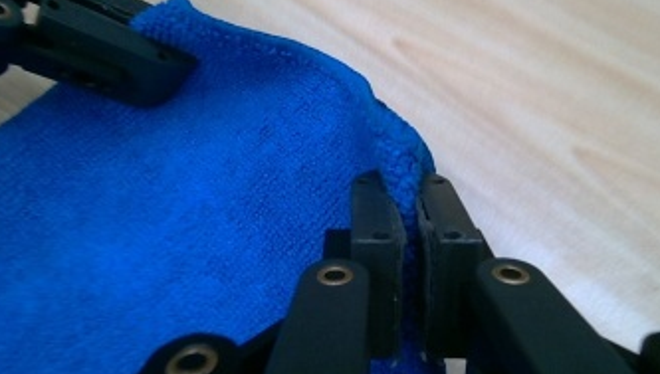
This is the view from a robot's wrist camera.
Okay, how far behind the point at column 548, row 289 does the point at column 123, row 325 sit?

4.0 cm

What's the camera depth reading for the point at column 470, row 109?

14.7 cm

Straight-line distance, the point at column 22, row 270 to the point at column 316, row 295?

8.6 cm

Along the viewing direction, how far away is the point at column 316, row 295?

6.3 cm

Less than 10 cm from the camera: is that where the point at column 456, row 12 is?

no

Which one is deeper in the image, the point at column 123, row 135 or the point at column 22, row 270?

the point at column 123, row 135

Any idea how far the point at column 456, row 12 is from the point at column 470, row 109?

4.8 cm

